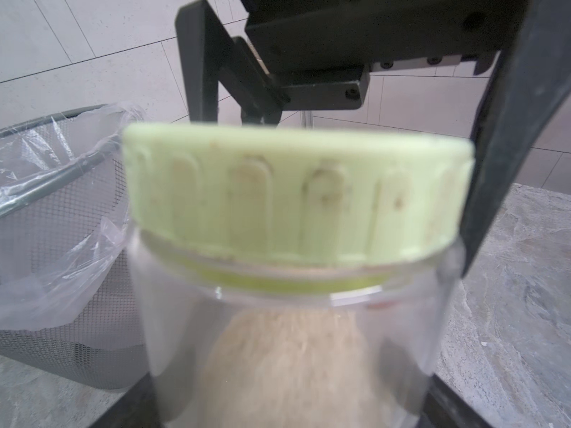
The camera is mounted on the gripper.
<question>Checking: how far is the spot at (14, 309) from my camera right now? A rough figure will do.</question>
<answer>Approx. 0.18 meters.</answer>
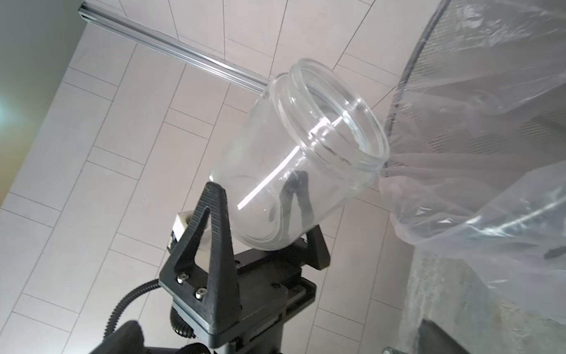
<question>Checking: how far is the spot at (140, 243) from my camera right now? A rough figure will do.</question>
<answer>Approx. 0.65 meters.</answer>
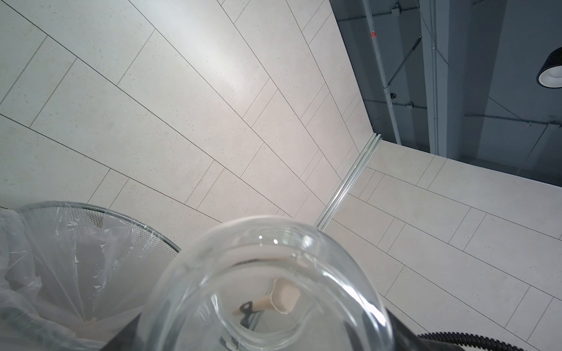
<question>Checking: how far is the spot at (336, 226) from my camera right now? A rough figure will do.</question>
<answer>Approx. 0.91 meters.</answer>
